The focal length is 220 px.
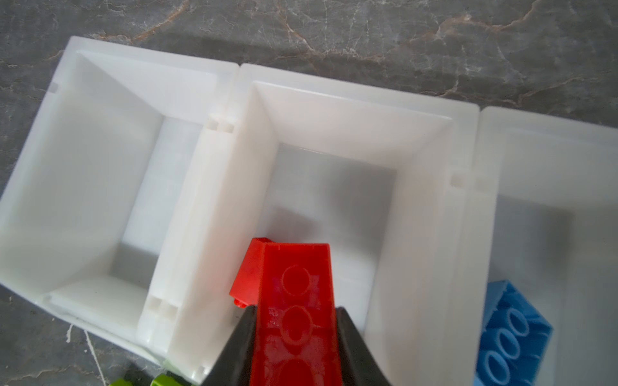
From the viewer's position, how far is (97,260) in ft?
0.589

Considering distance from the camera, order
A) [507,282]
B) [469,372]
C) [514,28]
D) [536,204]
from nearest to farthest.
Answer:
[469,372], [507,282], [536,204], [514,28]

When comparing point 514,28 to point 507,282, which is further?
point 514,28

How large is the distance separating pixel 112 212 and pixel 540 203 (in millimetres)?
332

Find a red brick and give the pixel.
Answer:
(296, 277)

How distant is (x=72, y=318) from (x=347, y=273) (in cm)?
20.5

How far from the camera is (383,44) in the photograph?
19.6 centimetres

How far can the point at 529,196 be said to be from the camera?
5.88 inches

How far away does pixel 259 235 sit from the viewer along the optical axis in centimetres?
17.8

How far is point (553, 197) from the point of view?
0.141m

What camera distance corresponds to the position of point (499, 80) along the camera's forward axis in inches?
6.96

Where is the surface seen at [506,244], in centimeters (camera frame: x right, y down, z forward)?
(15.0, 3.5, 15.4)

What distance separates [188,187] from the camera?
0.111 meters

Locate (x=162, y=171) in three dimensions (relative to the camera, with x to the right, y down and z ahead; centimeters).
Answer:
(-12.6, -1.9, 20.2)

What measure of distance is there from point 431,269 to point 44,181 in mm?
223

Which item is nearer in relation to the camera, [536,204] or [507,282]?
[507,282]

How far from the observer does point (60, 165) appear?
141 millimetres

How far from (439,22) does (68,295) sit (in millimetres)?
358
